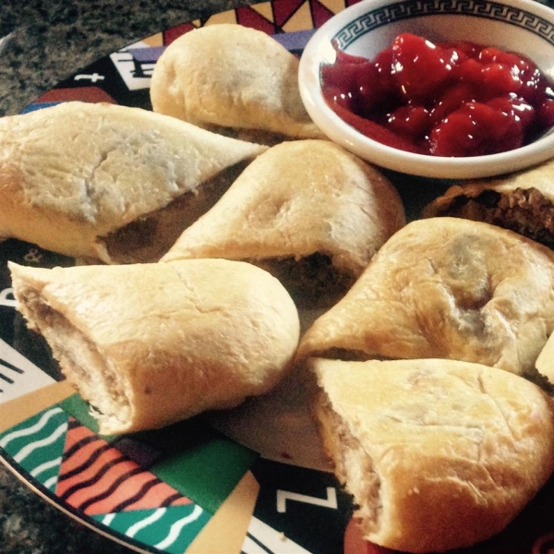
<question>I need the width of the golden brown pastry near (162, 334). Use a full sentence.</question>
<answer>From the image, the width of the golden brown pastry near (162, 334) is estimated at 45 mm.</answer>
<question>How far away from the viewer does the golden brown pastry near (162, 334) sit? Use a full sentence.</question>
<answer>From where the picture was taken, the golden brown pastry near (162, 334) is about 282 mm away.</answer>
